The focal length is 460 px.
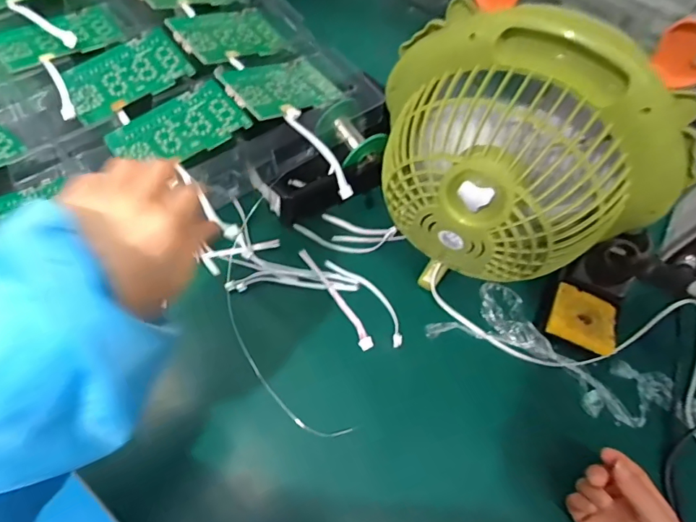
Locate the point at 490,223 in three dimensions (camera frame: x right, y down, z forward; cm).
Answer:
(11.0, -2.7, 39.4)

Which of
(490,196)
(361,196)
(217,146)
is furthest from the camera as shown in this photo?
(361,196)

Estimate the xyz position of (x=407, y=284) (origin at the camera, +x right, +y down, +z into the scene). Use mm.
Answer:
(64, 29, 535)

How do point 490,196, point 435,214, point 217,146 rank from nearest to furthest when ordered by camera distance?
1. point 490,196
2. point 435,214
3. point 217,146

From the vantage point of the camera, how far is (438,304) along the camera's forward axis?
0.52 m

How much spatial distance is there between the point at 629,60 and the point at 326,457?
0.39m

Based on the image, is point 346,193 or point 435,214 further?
point 346,193

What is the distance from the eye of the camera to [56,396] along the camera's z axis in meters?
0.22

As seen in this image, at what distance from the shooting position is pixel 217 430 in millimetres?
417

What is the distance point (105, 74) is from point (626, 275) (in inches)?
22.83

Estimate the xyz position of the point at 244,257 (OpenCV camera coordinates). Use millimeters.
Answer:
(-120, -2, 513)

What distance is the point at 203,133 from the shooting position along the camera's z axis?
18.30 inches

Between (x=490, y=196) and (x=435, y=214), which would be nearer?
(x=490, y=196)

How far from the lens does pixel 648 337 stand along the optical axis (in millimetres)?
520

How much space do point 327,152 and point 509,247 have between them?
205mm

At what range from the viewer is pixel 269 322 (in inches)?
18.82

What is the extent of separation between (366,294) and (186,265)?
275 millimetres

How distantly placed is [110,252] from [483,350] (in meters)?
0.39

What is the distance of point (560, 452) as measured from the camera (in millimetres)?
462

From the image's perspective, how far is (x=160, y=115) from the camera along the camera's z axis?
477mm

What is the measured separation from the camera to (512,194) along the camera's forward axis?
37.2 cm

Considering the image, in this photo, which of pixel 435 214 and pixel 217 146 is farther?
pixel 217 146

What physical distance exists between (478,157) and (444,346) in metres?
0.21
